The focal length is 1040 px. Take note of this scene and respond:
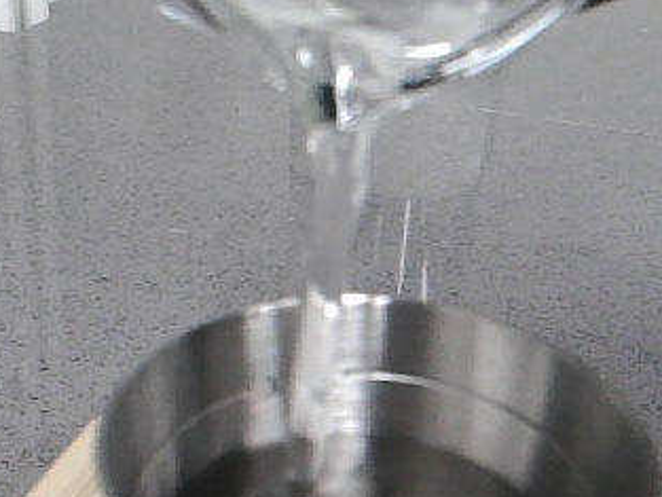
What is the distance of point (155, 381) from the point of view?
9.9 cm

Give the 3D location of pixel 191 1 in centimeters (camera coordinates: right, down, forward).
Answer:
(-1.1, -2.0, 8.7)

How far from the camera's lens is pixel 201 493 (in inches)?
3.98

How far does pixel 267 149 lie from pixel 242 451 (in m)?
0.54

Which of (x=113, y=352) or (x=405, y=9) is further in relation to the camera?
(x=113, y=352)

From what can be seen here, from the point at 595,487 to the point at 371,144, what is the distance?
1.877ft

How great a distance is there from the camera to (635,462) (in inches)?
3.51

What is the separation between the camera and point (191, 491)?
0.328 feet

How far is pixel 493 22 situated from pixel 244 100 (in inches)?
25.11

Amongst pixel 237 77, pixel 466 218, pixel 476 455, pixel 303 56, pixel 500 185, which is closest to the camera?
pixel 303 56

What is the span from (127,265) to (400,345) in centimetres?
38.4

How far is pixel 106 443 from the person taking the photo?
89 millimetres

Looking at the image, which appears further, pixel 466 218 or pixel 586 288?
pixel 466 218

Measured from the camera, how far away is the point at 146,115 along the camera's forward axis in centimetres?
67.2

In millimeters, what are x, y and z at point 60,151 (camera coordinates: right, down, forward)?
(-154, -55, 602)

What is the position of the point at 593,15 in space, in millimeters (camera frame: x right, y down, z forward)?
(267, -236, 1069)

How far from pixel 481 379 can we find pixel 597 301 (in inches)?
15.55

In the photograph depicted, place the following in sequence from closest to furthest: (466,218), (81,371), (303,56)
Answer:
(303,56), (81,371), (466,218)

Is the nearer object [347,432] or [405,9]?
[405,9]

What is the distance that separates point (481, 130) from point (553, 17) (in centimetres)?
62.0

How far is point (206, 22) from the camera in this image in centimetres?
8.8

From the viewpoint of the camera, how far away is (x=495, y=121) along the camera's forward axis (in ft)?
2.38

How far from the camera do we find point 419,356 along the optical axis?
0.353ft
